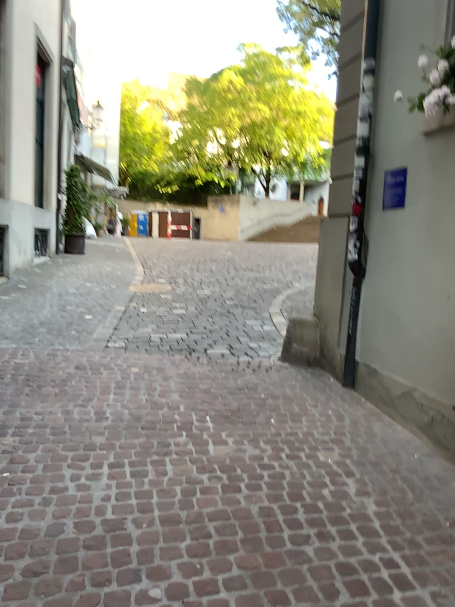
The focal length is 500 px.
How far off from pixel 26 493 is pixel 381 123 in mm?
3369

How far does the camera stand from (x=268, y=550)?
2.09 meters

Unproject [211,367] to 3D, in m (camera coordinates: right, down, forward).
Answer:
(-0.14, 0.63, 4.47)

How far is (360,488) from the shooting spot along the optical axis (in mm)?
2609

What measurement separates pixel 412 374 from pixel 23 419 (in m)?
2.56

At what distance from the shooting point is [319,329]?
179 inches

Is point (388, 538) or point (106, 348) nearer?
point (388, 538)

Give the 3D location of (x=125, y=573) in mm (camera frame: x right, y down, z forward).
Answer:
(-387, 1060, 1926)

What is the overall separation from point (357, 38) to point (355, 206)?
1.38 m

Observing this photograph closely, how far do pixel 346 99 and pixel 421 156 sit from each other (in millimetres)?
1298

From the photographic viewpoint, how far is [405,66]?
348 centimetres

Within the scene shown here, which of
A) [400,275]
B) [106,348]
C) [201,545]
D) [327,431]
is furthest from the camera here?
[106,348]

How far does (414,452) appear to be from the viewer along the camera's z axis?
9.99ft

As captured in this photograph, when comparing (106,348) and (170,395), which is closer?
(170,395)

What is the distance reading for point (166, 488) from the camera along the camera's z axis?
2.50 meters

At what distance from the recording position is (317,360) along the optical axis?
4.57m

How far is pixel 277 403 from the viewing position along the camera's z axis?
3.71 meters

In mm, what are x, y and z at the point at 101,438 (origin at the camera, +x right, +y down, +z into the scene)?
(-746, 848, 3010)

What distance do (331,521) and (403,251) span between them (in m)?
1.91

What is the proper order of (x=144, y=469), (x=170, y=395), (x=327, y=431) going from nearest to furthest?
(x=144, y=469) < (x=327, y=431) < (x=170, y=395)

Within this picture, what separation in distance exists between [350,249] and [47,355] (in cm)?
283

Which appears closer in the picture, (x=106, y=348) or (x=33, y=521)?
(x=33, y=521)

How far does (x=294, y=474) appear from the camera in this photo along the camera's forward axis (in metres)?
2.71
